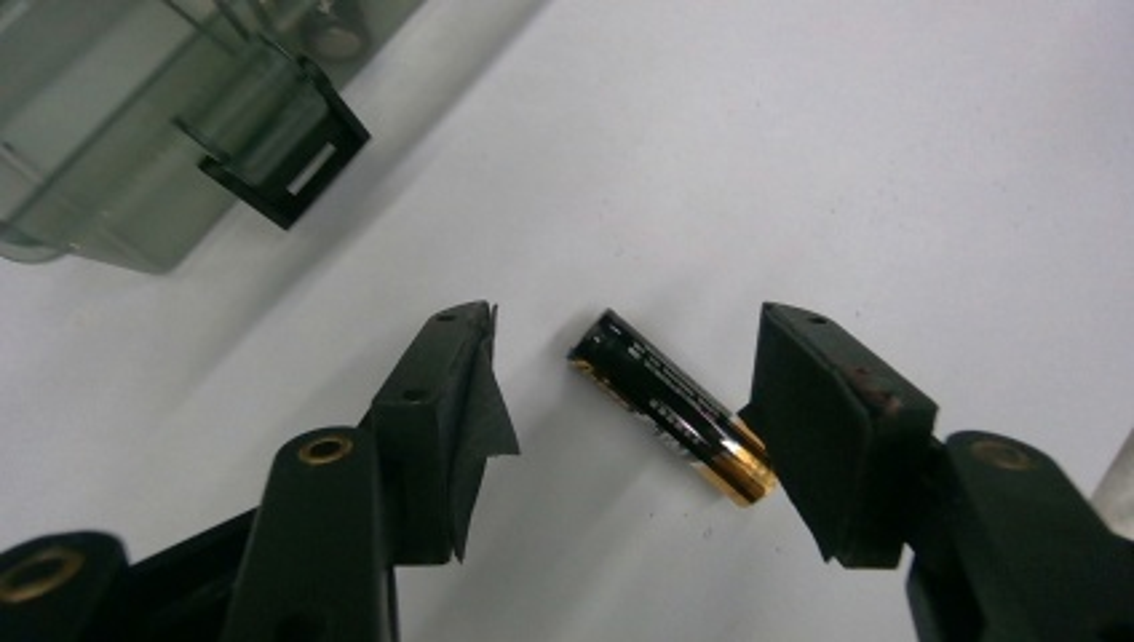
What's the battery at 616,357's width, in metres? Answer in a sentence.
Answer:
The breadth of the battery at 616,357 is about 0.013 metres.
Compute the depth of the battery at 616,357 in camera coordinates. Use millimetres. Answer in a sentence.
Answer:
The camera sees the battery at 616,357 at a depth of 117 millimetres.
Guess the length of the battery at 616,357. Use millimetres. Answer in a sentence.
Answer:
The estimate for the length of the battery at 616,357 is 49 millimetres.
